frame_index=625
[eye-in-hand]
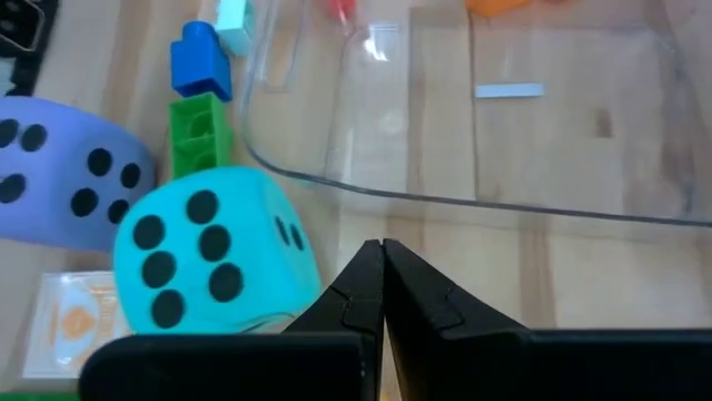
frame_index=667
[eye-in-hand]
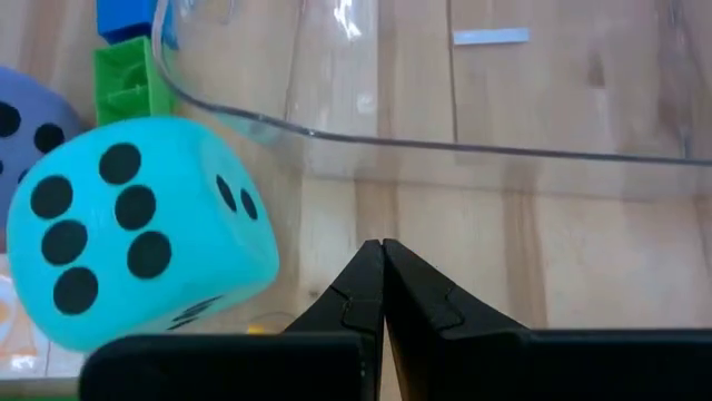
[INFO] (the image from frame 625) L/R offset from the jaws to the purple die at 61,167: left by 17.2 cm
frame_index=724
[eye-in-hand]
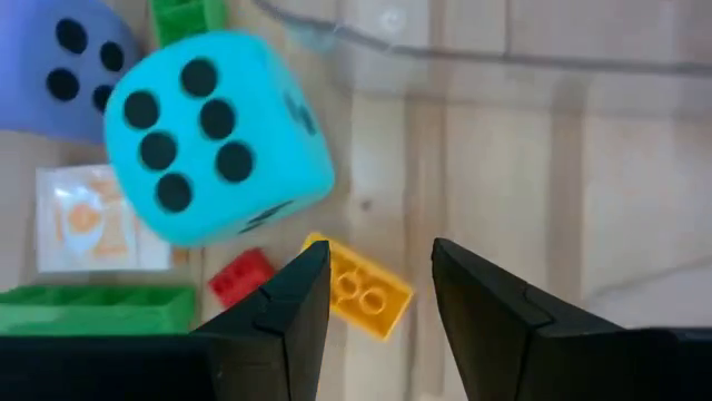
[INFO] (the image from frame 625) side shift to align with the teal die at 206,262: left by 7.8 cm
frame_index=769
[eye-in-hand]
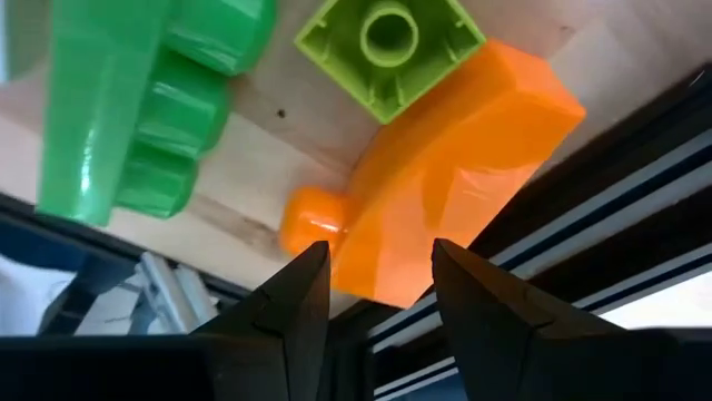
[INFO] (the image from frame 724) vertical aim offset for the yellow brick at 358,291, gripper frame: down by 5.9 cm
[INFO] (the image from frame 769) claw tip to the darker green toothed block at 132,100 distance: 8.1 cm
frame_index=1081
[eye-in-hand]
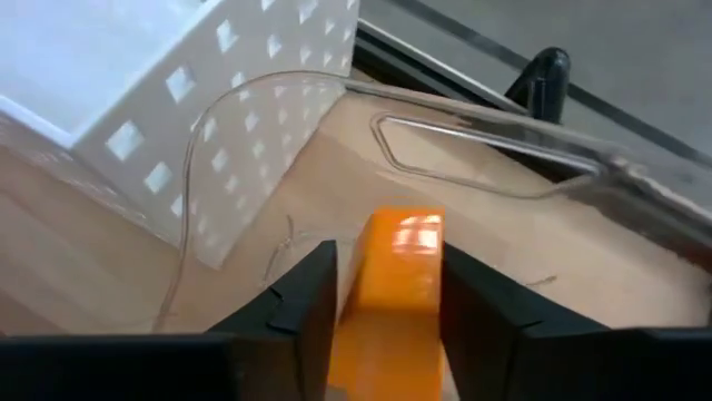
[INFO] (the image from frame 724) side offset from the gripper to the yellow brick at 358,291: left by 0.8 cm
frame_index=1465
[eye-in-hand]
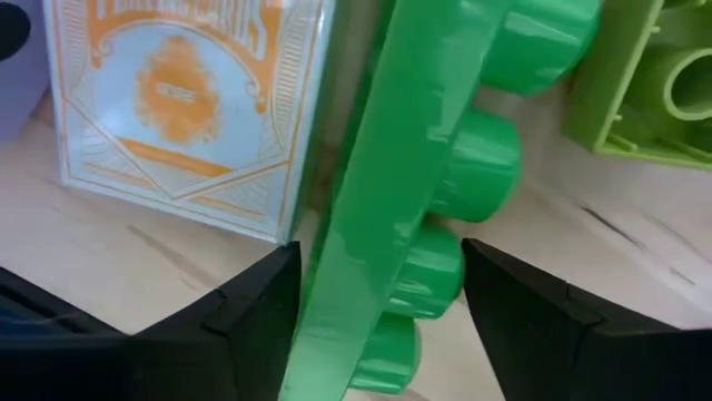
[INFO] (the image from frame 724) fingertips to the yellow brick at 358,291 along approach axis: 7.0 cm
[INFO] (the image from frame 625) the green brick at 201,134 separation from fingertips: 18.5 cm
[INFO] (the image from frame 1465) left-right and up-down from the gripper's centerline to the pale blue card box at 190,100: left by 4.9 cm, up by 4.8 cm
